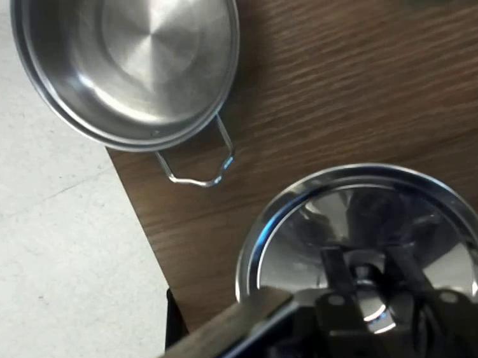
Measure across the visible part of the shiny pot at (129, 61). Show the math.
True size ≈ 8.6 cm
Opposite edges: (39, 93), (228, 93)
Size in the image = 228 - 39 = 189 px
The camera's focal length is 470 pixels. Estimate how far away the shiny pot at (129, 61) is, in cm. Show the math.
Distance = focal length × true size / size in the image = 470 × 8.6 / 189 = 21.4 cm
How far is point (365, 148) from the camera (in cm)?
23.0
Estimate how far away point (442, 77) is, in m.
0.213
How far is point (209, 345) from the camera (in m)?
0.108
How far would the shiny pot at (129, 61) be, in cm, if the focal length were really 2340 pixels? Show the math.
Distance = focal length × true size / size in the image = 2340 × 8.6 / 189 = 106.5 cm
